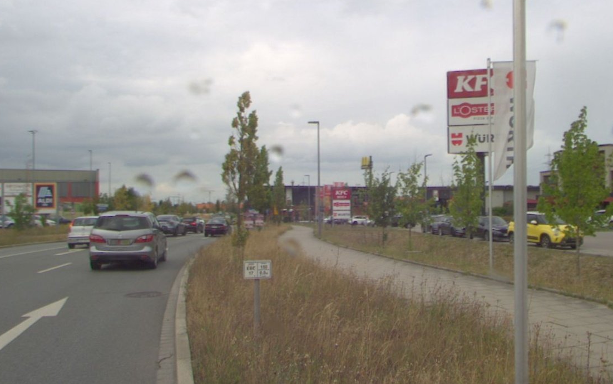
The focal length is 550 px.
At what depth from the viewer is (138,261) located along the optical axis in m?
15.4

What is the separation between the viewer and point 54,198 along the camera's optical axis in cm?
5269

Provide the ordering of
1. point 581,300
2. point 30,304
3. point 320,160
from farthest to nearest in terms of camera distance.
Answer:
point 320,160, point 30,304, point 581,300

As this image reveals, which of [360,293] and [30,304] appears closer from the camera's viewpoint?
[360,293]

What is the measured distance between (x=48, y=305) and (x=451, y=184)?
16.8 meters

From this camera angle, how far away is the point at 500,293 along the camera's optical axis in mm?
8843

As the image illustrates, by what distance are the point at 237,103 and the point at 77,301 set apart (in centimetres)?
1100

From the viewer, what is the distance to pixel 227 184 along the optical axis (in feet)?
64.6

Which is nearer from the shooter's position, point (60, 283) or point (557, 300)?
point (557, 300)

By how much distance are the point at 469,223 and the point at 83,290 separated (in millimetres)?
15387

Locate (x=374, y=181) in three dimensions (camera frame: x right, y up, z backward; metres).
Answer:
(4.55, 0.68, -36.17)

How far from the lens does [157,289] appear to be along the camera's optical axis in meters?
11.1

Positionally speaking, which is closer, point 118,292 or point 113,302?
point 113,302

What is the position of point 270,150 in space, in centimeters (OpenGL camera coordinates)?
(-288, 319, -4375)

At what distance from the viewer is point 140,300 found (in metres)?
9.55

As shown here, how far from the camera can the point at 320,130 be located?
35.3 meters

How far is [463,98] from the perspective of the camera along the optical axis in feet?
232

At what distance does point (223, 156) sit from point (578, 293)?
13579mm

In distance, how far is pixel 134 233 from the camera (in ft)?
48.6

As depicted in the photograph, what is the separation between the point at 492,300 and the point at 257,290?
12.0 ft

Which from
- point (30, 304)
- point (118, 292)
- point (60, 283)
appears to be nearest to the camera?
point (30, 304)

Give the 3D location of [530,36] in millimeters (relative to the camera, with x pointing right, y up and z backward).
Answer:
(1052, 702, -2529)

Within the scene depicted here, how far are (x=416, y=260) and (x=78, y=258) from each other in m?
11.5
